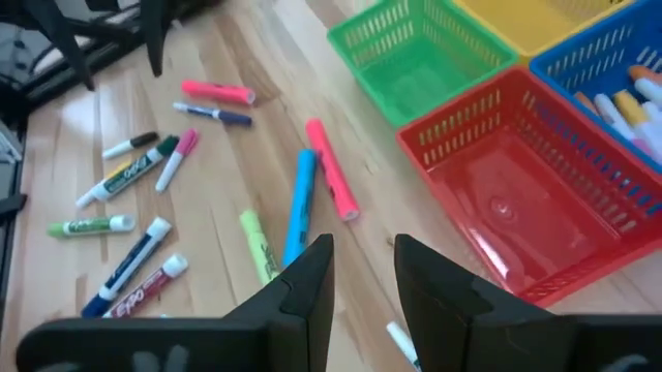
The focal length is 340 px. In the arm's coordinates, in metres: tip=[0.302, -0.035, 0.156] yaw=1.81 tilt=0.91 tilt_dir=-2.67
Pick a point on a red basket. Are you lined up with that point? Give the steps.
Red basket: at (548, 196)
Going straight down, the gripper lands at: (411, 319)
Gap right in the image ≈ 0.117 m
Gap up in the image ≈ 0.086 m
Image right, in the arm's axes = (cos(yaw), sin(yaw)) = (cos(1.81), sin(1.81)) = (-0.237, 0.972)
Image up, in the arm's axes = (-sin(yaw), cos(yaw)) = (-0.972, -0.237)
Move = gap right * image right + gap up * image up = 0.117 * (-0.237, 0.972) + 0.086 * (-0.972, -0.237) = (-0.111, 0.093) m
Target = tip + move = (0.302, -0.035) + (-0.111, 0.093) = (0.191, 0.058) m
Length of the move = sqrt((-0.111)^2 + 0.093^2) = 0.145 m
Lined up (within 0.02 m)? 0.145 >= 0.02, so no
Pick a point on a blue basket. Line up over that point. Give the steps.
Blue basket: at (582, 66)
Going straight down, the gripper lands at: (411, 319)
Gap right in the image ≈ 0.164 m
Gap up in the image ≈ 0.186 m
Image right, in the arm's axes = (cos(yaw), sin(yaw)) = (cos(1.81), sin(1.81)) = (-0.237, 0.972)
Image up, in the arm's axes = (-sin(yaw), cos(yaw)) = (-0.972, -0.237)
Move = gap right * image right + gap up * image up = 0.164 * (-0.237, 0.972) + 0.186 * (-0.972, -0.237) = (-0.220, 0.115) m
Target = tip + move = (0.302, -0.035) + (-0.220, 0.115) = (0.082, 0.080) m
Length of the move = sqrt((-0.220)^2 + 0.115^2) = 0.248 m
Lined up before the move (within 0.02 m)? 0.248 >= 0.02, so no
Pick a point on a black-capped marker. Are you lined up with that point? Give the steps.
Black-capped marker: at (148, 137)
Going straight down, the gripper lands at: (411, 319)
Gap right in the image ≈ -0.309 m
Gap up in the image ≈ 0.234 m
Image right, in the arm's axes = (cos(yaw), sin(yaw)) = (cos(1.81), sin(1.81)) = (-0.237, 0.972)
Image up, in the arm's axes = (-sin(yaw), cos(yaw)) = (-0.972, -0.237)
Move = gap right * image right + gap up * image up = -0.309 * (-0.237, 0.972) + 0.234 * (-0.972, -0.237) = (-0.154, -0.356) m
Target = tip + move = (0.302, -0.035) + (-0.154, -0.356) = (0.148, -0.391) m
Length of the move = sqrt((-0.154)^2 + (-0.356)^2) = 0.388 m
Lined up (within 0.02 m)? 0.388 >= 0.02, so no
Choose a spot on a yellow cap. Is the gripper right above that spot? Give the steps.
Yellow cap: at (633, 113)
Going straight down, the gripper lands at: (411, 319)
Gap right in the image ≈ 0.188 m
Gap up in the image ≈ 0.141 m
Image right, in the arm's axes = (cos(yaw), sin(yaw)) = (cos(1.81), sin(1.81)) = (-0.237, 0.972)
Image up, in the arm's axes = (-sin(yaw), cos(yaw)) = (-0.972, -0.237)
Move = gap right * image right + gap up * image up = 0.188 * (-0.237, 0.972) + 0.141 * (-0.972, -0.237) = (-0.182, 0.149) m
Target = tip + move = (0.302, -0.035) + (-0.182, 0.149) = (0.120, 0.114) m
Length of the move = sqrt((-0.182)^2 + 0.149^2) = 0.235 m
Lined up (within 0.02 m)? 0.235 >= 0.02, so no
